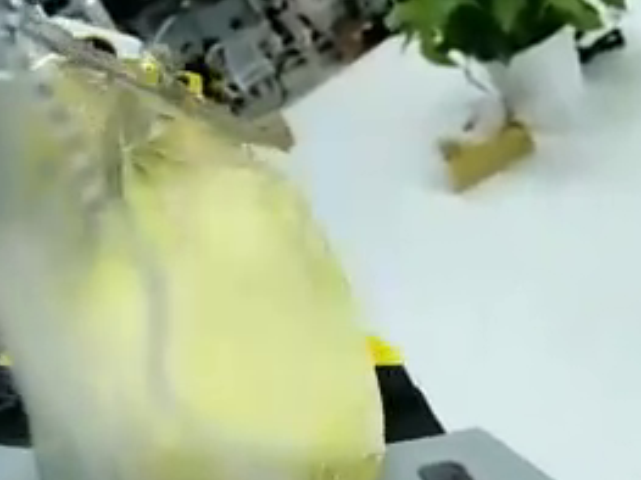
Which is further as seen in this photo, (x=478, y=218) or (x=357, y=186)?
(x=357, y=186)

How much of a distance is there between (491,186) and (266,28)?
4951 mm

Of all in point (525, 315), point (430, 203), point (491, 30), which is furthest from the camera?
point (430, 203)

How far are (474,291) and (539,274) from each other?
75 millimetres

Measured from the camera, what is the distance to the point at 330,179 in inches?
41.20

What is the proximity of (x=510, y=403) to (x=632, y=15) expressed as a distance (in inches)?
32.01

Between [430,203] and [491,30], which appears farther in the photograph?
[430,203]

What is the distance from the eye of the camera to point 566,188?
58.7cm

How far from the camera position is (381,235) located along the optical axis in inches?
29.47

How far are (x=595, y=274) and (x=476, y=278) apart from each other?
0.141m

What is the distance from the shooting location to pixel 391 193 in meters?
0.842

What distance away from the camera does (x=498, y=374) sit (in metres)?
0.435

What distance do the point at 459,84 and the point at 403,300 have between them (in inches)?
26.26

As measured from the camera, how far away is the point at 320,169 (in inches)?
43.97

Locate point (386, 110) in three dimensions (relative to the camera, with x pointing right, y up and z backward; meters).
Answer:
(0.162, 0.300, -1.207)

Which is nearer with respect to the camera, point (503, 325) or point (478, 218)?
point (503, 325)

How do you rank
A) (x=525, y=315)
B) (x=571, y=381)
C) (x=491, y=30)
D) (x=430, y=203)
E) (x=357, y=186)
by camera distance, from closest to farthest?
(x=571, y=381)
(x=525, y=315)
(x=491, y=30)
(x=430, y=203)
(x=357, y=186)

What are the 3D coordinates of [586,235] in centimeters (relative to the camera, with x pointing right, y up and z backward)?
(28.6, -1.4, -50.5)

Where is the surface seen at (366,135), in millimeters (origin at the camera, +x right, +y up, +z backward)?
(106, 230, -1144)

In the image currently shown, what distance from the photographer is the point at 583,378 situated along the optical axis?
0.376m

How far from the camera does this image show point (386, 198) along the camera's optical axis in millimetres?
841

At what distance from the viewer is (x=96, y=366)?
5.8 centimetres
